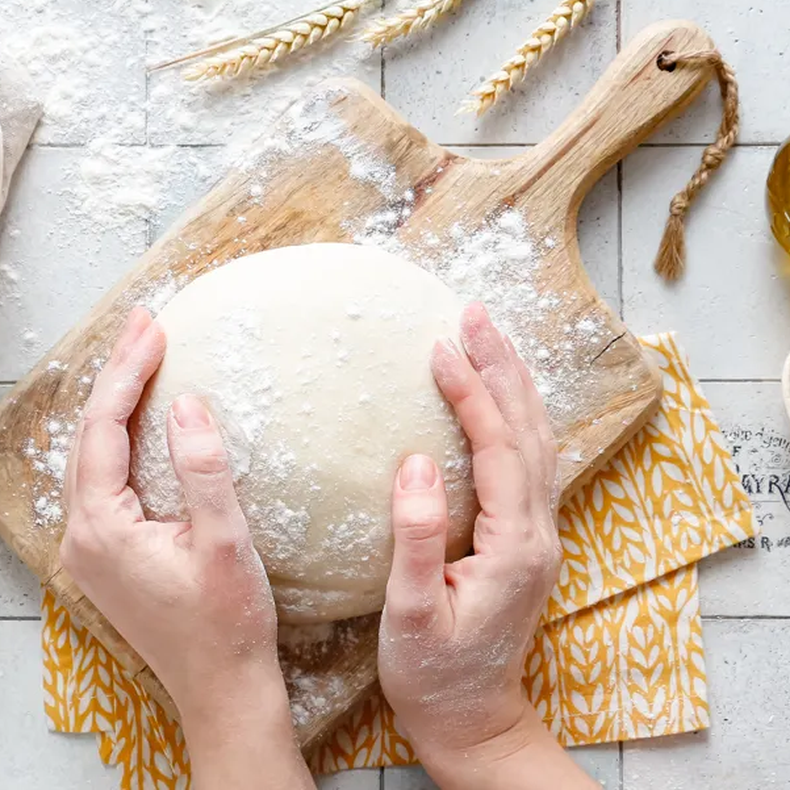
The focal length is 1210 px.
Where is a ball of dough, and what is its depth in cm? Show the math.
Location: (313, 412)
Edges: (288, 247), (341, 617)
Size in the image = sqrt((341 - 288)^2 + (617 - 247)^2) = 374 px
Physical size: about 14.0 cm
Depth = focal length * physical size / size in the image = 1210 * 14.0 / 374 = 45.3 cm
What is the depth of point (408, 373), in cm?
45.1
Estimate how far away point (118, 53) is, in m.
0.55
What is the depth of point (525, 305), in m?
0.51
